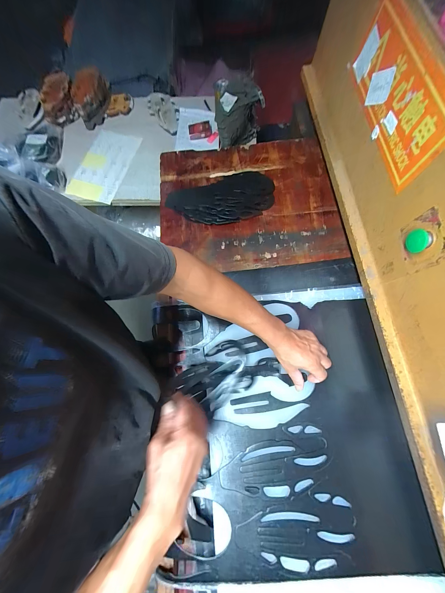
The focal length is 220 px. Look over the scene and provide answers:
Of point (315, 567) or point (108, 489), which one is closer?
point (108, 489)

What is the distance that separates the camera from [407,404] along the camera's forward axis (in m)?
0.414

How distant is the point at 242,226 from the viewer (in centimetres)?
62.8

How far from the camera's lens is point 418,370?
40.2 centimetres

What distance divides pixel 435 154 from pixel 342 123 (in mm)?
339

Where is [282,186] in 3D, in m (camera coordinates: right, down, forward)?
(0.180, -0.332, 0.652)

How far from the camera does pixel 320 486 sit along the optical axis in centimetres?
42.5

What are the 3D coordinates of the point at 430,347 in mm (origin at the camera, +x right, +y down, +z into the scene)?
(364, 89, 379)

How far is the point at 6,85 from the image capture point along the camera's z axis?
1048mm

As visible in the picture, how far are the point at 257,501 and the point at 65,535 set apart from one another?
336mm

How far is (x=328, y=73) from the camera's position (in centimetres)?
55.0

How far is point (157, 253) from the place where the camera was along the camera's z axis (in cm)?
29.2

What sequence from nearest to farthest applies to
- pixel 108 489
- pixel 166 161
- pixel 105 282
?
1. pixel 105 282
2. pixel 108 489
3. pixel 166 161

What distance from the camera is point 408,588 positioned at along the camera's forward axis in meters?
0.380

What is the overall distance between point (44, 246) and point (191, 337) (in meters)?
0.394

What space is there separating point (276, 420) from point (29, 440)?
41.9 centimetres

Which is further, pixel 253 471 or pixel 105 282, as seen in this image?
pixel 253 471

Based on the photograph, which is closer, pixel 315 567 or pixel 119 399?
pixel 119 399

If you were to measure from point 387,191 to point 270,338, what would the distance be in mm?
376

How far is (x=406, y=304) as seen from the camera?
41.5 centimetres

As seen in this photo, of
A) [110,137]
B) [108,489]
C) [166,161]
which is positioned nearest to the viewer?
[108,489]

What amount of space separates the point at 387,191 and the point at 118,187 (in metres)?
0.913

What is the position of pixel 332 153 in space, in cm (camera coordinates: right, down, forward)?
(29.2, -37.9, 57.3)
